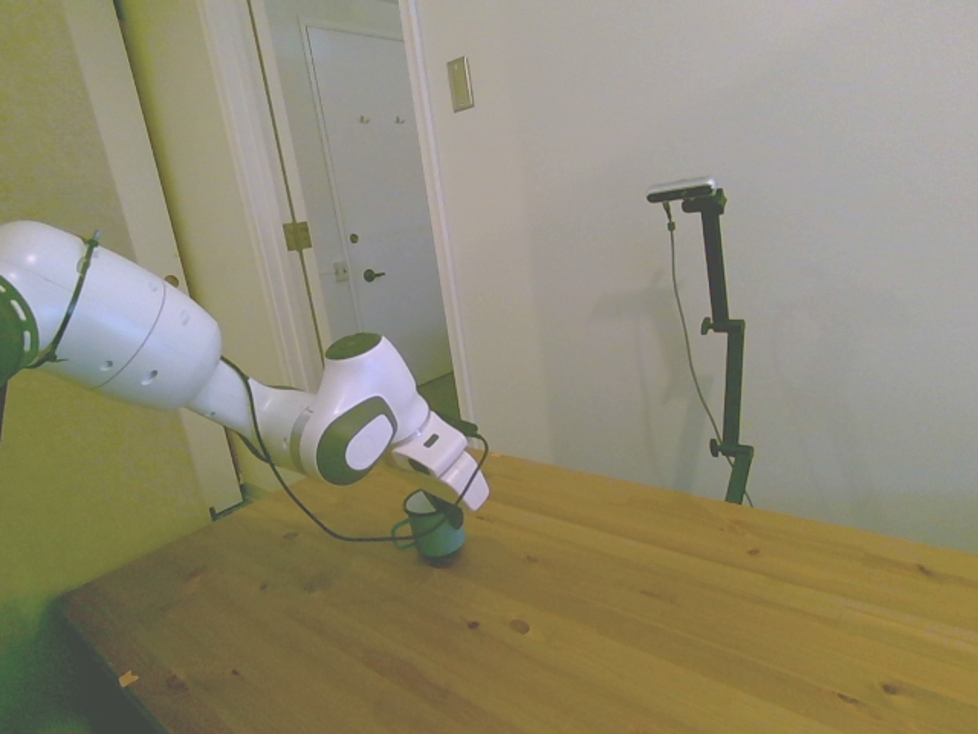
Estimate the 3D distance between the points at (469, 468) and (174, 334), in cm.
38.5
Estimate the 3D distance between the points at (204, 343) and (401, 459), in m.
0.306
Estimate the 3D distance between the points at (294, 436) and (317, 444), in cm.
4.0
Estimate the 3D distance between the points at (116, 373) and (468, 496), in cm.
42.1
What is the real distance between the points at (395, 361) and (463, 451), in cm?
14.8
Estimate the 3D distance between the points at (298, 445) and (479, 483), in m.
0.231
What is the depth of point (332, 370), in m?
0.685
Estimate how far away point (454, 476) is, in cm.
74.5
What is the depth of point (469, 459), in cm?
76.0
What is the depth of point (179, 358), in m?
0.500
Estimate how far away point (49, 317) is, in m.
0.425
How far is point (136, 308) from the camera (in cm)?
46.6
